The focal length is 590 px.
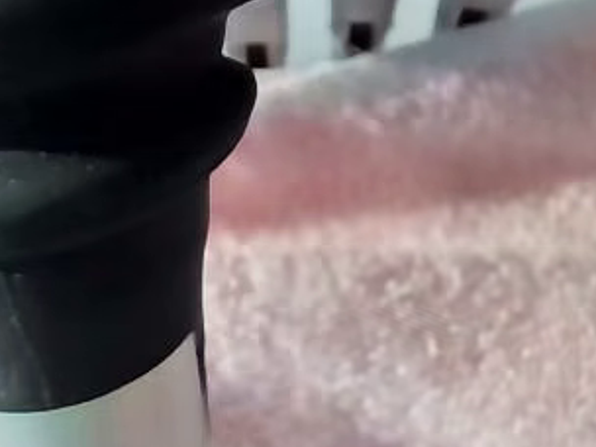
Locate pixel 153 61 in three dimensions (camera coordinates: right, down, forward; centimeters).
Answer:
(-1.3, -1.5, 5.4)

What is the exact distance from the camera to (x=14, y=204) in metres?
0.055

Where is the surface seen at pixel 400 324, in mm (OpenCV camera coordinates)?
(26, 25, 150)

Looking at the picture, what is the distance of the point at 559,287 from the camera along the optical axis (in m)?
0.155

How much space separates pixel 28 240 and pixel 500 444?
135 millimetres

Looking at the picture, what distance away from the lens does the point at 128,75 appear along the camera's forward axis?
0.053 m

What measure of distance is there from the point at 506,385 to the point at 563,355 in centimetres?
1.7

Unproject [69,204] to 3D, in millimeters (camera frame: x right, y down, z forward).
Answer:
(-21, -2, 56)

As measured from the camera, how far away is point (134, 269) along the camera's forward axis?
0.064 m

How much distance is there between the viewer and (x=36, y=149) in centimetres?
5.5

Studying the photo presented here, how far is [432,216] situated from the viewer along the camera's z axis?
0.502 feet

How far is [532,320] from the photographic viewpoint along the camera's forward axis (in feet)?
0.505

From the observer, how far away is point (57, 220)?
0.056 metres

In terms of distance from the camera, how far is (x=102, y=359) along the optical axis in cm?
6.8
